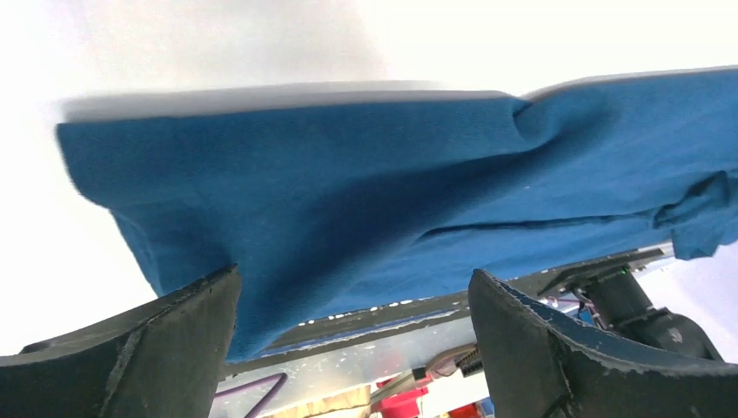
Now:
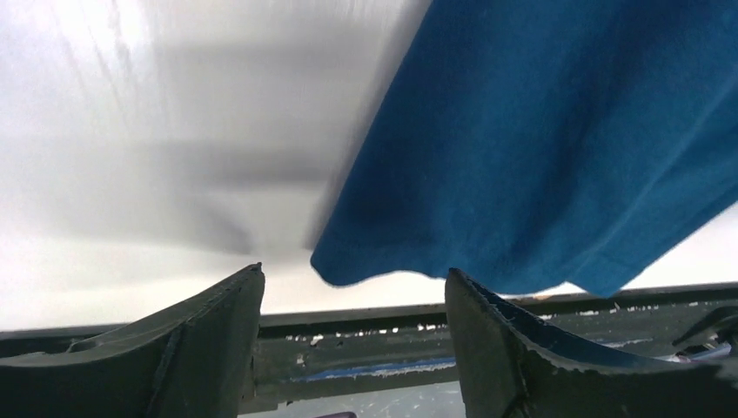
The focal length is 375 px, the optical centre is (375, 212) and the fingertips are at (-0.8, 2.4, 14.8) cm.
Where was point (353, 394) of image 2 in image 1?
[288, 360]
